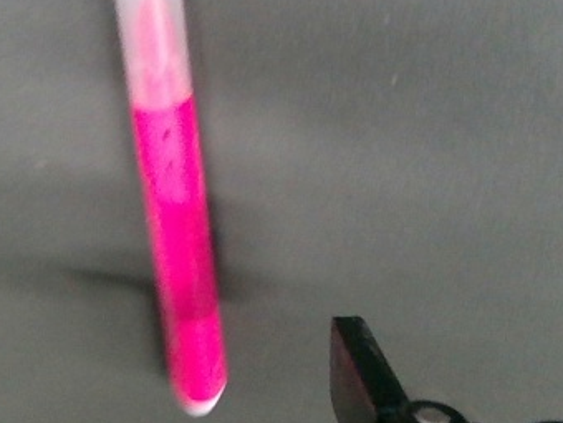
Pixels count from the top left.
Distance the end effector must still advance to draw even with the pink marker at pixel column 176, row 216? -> 8mm.
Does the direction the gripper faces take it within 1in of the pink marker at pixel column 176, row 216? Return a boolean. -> False
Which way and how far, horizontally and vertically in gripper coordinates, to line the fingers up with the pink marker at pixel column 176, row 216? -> Right by 5mm; up by 37mm.
